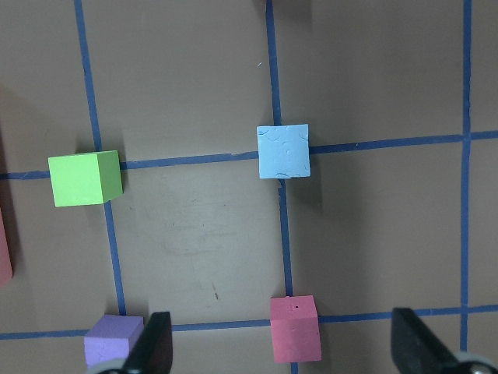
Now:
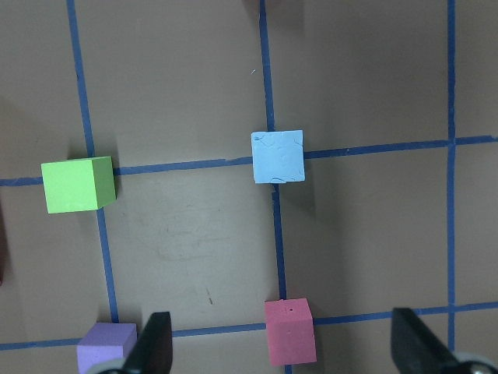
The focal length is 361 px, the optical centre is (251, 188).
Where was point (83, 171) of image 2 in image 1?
[89, 165]
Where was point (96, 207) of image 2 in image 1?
[101, 201]
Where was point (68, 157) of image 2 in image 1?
[75, 150]
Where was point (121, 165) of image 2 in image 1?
[128, 159]
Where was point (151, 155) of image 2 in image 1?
[157, 149]
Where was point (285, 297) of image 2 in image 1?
[291, 293]
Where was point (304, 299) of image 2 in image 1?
[310, 296]
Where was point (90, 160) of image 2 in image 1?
[96, 155]
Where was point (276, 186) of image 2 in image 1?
[282, 181]
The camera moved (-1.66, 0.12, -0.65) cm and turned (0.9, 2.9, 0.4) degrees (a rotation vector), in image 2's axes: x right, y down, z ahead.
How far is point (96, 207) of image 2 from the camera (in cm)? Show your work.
Same point in image 1: (101, 201)
Lens distortion: small
With the camera's turn undone = (101, 201) rotated by (-0.9, -2.9, -0.4) degrees = (79, 208)
Shift in x = 79 - 96 = -17 px
Pixels from centre = 79 - 251 = -172 px
Depth = (focal length * move right - pixels from centre * move ahead) / shift = (361 * (-1.66) - (-172) * (-0.65)) / (-17) = (-599.26 - 111.8) / (-17) = -711.06 / (-17) = 41.8 cm
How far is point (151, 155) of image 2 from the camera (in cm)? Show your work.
Same point in image 1: (157, 149)
Lens distortion: small
With the camera's turn undone = (157, 149) rotated by (-0.9, -2.9, -0.4) degrees = (137, 155)
Shift in x = 137 - 151 = -14 px
Pixels from centre = 137 - 251 = -114 px
Depth = (focal length * move right - pixels from centre * move ahead) / shift = (361 * (-1.66) - (-114) * (-0.65)) / (-14) = (-599.26 - 74.1) / (-14) = -673.36 / (-14) = 48.1 cm
